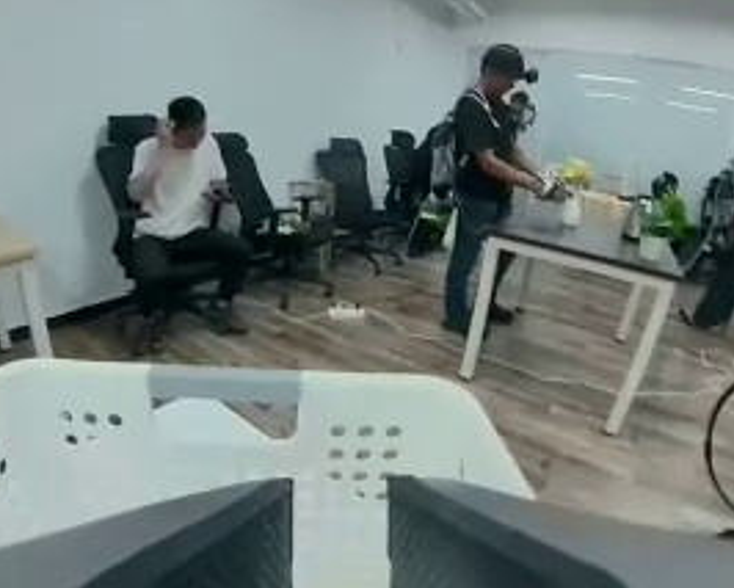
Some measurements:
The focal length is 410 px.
In this picture, how far from the camera is pixel column 597, row 78? I need it in meters. Tell me briefly.
I'd estimate 4.34 m.
Please determine how far apart pixel column 597, row 78 and pixel column 111, row 351 are. I need it in meters. Tell me briefly.
My estimate is 5.54 m.
What distance separates pixel column 627, row 343 from the camera? I need it in meters. Tell me briefly.
About 2.67 m.
Check if pixel column 111, row 351 is closer to camera than pixel column 539, row 291.
yes
Farther one, pixel column 17, row 329 or pixel column 235, row 167? Tell me briefly.
Pixel column 235, row 167 sits farther back.
Give the depth of pixel column 133, row 139 relative to the camera. I need it in meters. Tell me briefly.
It's about 2.01 m away.
